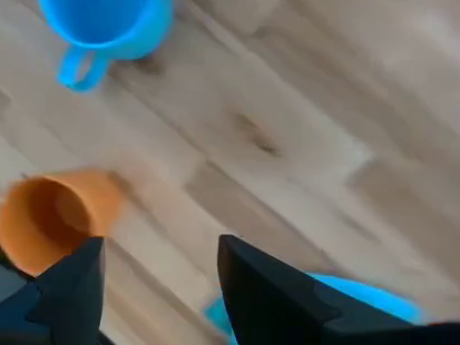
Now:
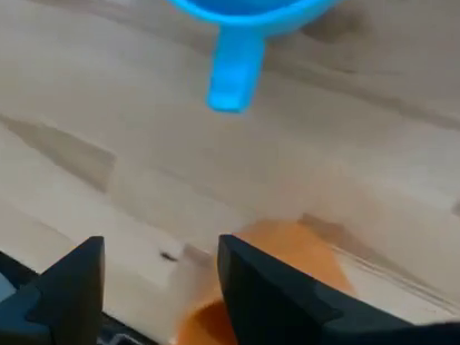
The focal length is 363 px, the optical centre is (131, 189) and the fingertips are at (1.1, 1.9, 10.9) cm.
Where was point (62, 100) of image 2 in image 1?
out of view
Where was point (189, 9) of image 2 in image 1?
[57, 30]
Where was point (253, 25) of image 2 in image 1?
[89, 48]
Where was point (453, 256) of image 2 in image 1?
[176, 212]
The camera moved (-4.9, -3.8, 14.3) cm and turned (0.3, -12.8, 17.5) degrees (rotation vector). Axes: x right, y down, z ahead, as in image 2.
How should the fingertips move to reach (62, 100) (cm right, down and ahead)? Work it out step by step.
In image 1: out of view, so can't triangulate
Estimated depth ≈ 26.4 cm
Right of the camera = (x - centre x) × depth / focal length = (62 - 131) × 26.4 / 363 = -5.0 cm
Down from the camera = (y - centre y) × depth / focal length = (100 - 189) × 26.4 / 363 = -6.5 cm
Offset = (right, down, depth) - fingertips = (-5.0, -6.5, 26.4) - (1.1, 1.9, 10.9) = (-6.1, -8.4, 15.5) cm
If I closed now, would that point be between the fingertips? no
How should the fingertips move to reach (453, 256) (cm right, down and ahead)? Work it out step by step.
In image 1: (176, 212)
Lens distortion: small
Without the rotation = (176, 212) rotated by (-0.3, 12.8, -17.5) degrees = (266, 187)
Parallax in x = 266 - 453 = -187 px
Pixels from centre = 266 - 131 = 135 px
Depth = (focal length × move right - pixels from centre × move ahead) / parallax = (363 × (-4.9) - 135 × 14.3) / (-187) = (-1778.7 - 1930.5) / (-187) = -3709.2 / (-187) = 19.8 cm
Right of the camera ≈ 17.8 cm
Down from the camera ≈ 3.7 cm
Offset = (right, down, depth) - fingertips = (17.8, 3.7, 19.8) - (1.1, 1.9, 10.9) = (16.7, 1.8, 8.9) cm
If I closed now, would that point be between the fingertips? no
